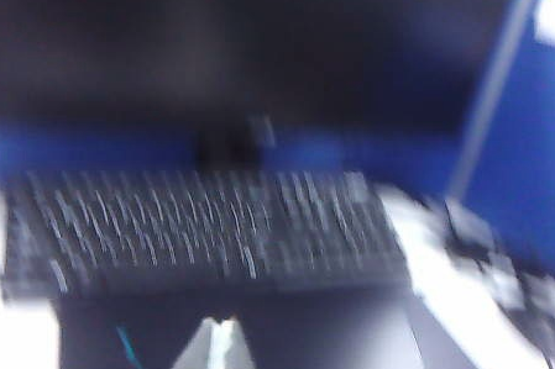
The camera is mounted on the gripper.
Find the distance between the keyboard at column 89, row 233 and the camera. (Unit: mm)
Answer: Approx. 541 millimetres.
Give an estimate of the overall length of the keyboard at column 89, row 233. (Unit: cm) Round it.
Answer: Approx. 42 centimetres.
